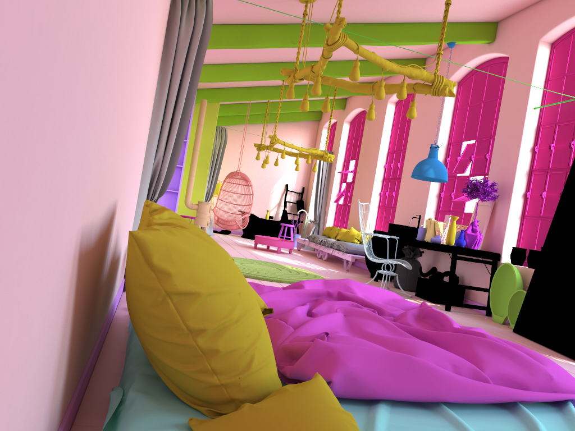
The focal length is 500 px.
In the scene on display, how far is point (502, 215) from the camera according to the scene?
650 centimetres

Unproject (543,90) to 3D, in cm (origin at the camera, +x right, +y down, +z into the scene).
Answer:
(330, -168, 641)

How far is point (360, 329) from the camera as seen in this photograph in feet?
7.80

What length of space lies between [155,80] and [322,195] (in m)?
9.51

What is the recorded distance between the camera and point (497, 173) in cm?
673

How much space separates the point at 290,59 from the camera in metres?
8.39

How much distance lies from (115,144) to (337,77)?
24.9 ft

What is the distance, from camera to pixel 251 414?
1.39 meters

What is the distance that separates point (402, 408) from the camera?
6.09ft

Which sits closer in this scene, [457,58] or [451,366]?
[451,366]

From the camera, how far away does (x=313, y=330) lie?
222cm

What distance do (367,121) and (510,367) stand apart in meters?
9.82

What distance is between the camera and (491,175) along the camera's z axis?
270 inches

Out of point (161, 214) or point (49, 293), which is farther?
point (161, 214)

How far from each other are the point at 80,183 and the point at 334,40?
3566 mm

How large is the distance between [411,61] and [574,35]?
336 centimetres

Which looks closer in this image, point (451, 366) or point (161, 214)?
point (161, 214)

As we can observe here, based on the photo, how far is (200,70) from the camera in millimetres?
4584

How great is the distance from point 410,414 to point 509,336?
380 cm

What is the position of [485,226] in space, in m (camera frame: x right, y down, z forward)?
(2.64, 0.07, 6.63)

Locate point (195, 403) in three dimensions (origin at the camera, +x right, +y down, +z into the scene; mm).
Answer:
(-293, 577, 1578)

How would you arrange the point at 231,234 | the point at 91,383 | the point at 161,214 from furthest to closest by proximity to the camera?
1. the point at 231,234
2. the point at 91,383
3. the point at 161,214

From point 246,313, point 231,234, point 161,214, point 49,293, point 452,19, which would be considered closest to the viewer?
point 49,293
